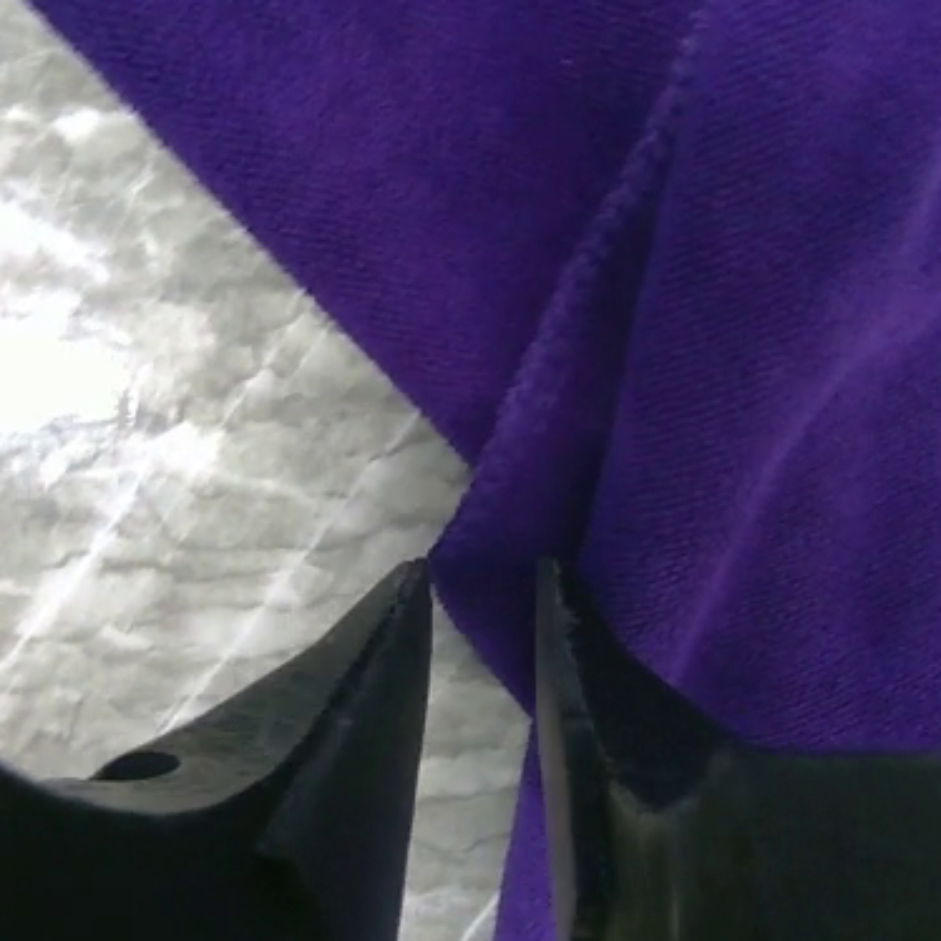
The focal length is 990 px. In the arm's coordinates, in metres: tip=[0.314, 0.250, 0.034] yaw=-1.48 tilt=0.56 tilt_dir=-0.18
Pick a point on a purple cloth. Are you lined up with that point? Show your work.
Purple cloth: at (610, 144)
Where the gripper would land: (473, 564)
Offset right in the picture ≈ 0.022 m
Offset up in the picture ≈ 0.063 m
Picture right, in the arm's axes = (cos(yaw), sin(yaw)) = (cos(-1.48), sin(-1.48)) = (0.091, -0.996)
Picture up, in the arm's axes = (-sin(yaw), cos(yaw)) = (0.996, 0.091)
Move = offset right * picture right + offset up * picture up = 0.022 * (0.091, -0.996) + 0.063 * (0.996, 0.091) = (0.065, -0.016) m
Target = tip + move = (0.314, 0.250) + (0.065, -0.016) = (0.379, 0.234) m
Length of the move = sqrt(0.065^2 + (-0.016)^2) = 0.067 m
Lined up (within 0.02 m)? 0.067 >= 0.02, so no
